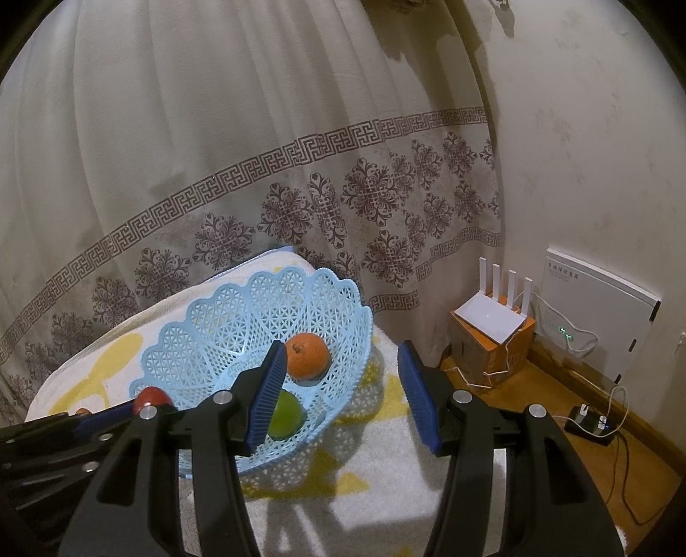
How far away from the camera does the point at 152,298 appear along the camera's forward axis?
47.6cm

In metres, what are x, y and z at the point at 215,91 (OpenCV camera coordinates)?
(-0.248, -0.379, 0.383)

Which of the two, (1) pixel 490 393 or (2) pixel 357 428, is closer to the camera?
(2) pixel 357 428

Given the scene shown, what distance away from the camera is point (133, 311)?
0.469 meters

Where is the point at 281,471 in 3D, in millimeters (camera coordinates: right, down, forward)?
(-39, 126, 138)

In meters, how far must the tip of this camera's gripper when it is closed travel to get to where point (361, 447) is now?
0.071

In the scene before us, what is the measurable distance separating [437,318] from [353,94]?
0.726 meters

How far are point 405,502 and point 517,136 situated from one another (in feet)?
2.699

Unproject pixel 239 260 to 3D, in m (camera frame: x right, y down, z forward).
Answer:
(-0.219, -0.045, 0.545)

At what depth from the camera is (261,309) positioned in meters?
0.271

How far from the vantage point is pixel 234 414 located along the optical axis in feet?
0.234

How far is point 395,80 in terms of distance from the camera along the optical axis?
51.8 cm

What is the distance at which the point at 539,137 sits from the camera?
47.5cm

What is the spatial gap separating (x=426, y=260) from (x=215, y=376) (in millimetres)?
656

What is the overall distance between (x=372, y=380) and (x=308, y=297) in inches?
4.14

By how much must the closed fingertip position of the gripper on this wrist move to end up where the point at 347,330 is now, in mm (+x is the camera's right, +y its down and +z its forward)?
(5, 3, 74)

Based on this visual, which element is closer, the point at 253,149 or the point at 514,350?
the point at 253,149

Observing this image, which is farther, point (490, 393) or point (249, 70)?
point (490, 393)

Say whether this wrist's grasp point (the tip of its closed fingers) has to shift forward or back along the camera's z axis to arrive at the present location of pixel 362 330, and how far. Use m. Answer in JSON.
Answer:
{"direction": "forward", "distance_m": 0.049}

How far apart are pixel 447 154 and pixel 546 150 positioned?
0.306 meters

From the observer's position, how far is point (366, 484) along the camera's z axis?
4.72 inches

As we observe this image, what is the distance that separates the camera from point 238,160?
1.499 ft

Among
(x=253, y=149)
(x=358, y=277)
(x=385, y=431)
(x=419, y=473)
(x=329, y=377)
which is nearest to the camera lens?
(x=419, y=473)

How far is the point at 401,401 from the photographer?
0.164 metres

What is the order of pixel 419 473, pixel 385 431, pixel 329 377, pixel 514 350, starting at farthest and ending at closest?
pixel 514 350
pixel 329 377
pixel 385 431
pixel 419 473

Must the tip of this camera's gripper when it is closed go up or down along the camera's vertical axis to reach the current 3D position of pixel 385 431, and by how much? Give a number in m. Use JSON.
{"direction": "down", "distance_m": 0.060}

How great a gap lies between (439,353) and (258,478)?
92.4 centimetres
